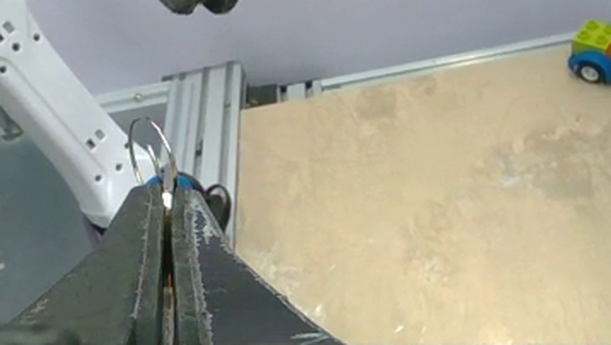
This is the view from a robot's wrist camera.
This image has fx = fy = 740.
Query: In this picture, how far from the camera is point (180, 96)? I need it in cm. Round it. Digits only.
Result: 87
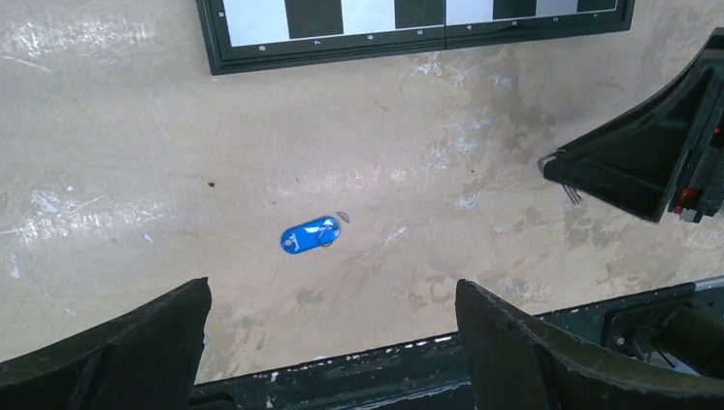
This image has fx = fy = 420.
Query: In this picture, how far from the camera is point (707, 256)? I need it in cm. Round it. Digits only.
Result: 49
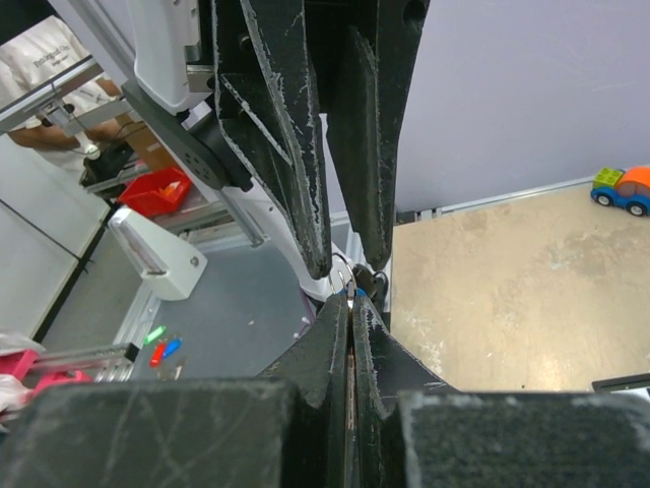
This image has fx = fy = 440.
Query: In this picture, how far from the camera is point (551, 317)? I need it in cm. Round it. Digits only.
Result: 58
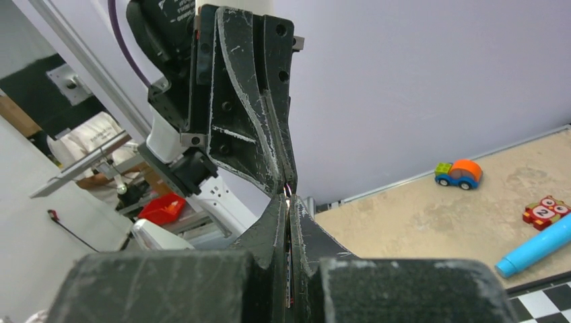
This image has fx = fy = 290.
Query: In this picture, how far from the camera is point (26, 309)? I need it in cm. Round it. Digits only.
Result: 198
